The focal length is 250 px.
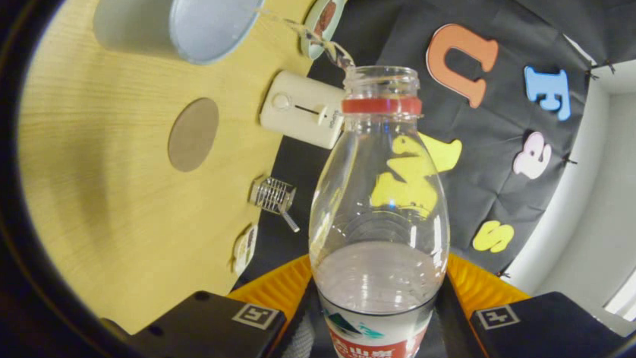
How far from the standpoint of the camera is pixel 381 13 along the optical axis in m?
0.66

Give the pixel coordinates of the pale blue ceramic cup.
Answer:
(189,4)

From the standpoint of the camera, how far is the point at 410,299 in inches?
3.46

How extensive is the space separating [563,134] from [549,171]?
0.26 m

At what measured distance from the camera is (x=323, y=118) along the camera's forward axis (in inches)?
17.73

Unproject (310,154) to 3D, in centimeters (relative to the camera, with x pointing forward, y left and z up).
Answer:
(80.9, 2.5, 8.9)

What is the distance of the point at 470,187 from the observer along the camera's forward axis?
90.0 centimetres

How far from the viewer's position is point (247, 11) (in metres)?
0.11

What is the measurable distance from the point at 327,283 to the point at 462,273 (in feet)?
0.21

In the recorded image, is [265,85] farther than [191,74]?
Yes

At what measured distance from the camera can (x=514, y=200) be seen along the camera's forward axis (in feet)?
3.07

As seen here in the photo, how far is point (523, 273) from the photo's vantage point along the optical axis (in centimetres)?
124.7

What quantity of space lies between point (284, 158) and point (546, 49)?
134.2 centimetres

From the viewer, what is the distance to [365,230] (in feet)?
0.29

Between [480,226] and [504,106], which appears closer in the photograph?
[504,106]

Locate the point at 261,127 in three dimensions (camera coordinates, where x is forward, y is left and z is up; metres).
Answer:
(0.523, 0.126, 0.123)

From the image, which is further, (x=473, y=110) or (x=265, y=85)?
(x=473, y=110)

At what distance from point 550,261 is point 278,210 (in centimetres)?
215.3
